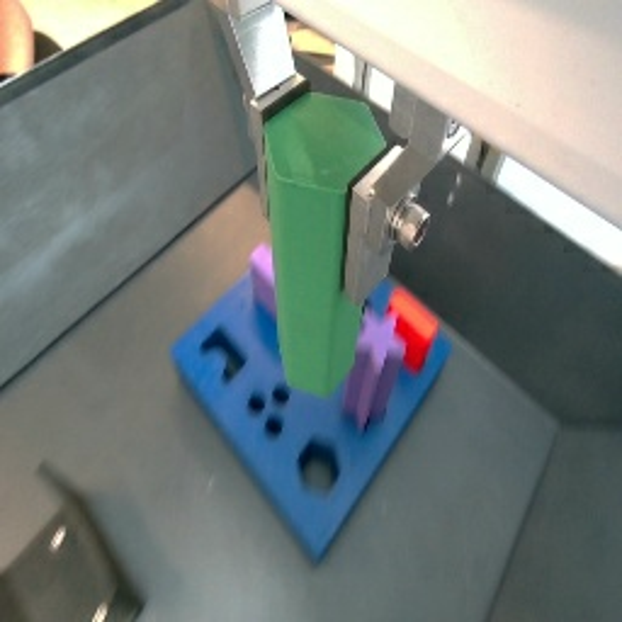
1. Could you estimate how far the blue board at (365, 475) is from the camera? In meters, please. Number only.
0.370
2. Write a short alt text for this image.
Robot gripper holding a green hexagonal peg over a blue shape-sorting board.
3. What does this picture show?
A metal gripper holds a green hexagonal block above a blue board with shaped holes, some of which have purple and red blocks in them, inside a grey bin.
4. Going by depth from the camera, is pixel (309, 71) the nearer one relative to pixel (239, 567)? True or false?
False
